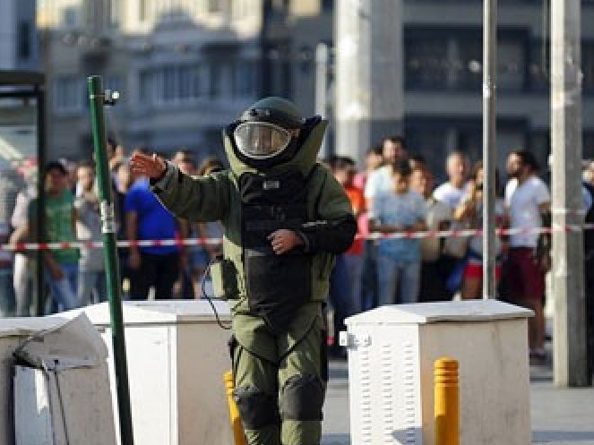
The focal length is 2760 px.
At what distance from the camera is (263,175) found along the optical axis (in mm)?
12685

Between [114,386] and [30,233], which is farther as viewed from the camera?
[30,233]

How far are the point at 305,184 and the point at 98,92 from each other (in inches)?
42.3

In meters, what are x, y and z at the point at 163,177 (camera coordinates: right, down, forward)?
(-0.61, -0.20, 12.58)

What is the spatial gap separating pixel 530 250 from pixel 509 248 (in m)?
0.22

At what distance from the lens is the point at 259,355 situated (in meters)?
12.6

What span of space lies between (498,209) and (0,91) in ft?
17.4

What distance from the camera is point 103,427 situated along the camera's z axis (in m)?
12.9

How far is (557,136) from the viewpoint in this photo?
21.2 m

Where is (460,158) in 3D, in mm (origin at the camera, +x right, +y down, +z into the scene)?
(1540, -606, 25914)

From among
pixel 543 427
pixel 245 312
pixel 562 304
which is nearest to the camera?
pixel 245 312

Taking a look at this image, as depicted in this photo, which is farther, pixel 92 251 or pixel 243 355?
pixel 92 251

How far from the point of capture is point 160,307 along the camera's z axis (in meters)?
13.4

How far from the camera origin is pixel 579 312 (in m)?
21.3

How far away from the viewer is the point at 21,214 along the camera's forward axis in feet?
87.8

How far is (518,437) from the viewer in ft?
47.0

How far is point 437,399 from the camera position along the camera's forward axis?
13674 mm

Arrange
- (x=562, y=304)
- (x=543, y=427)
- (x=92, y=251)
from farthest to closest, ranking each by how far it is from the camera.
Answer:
(x=92, y=251)
(x=562, y=304)
(x=543, y=427)

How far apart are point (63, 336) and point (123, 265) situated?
1346cm

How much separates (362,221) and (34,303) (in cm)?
346

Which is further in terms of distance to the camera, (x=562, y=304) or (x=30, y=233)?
(x=30, y=233)

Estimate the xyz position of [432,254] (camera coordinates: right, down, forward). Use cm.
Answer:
(123, 29, 2503)

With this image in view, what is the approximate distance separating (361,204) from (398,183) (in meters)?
0.47
